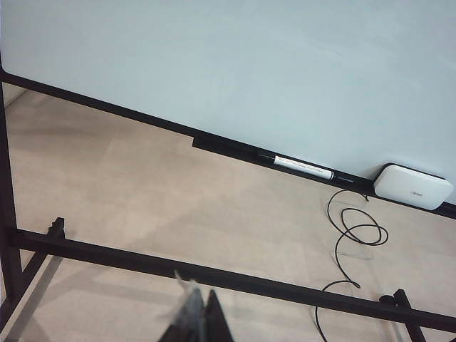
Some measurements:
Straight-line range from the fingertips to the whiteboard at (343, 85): 0.45 metres.
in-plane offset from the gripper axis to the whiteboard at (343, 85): Right: 0.16 metres / down: 0.04 metres.
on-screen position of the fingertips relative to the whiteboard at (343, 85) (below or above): Below.
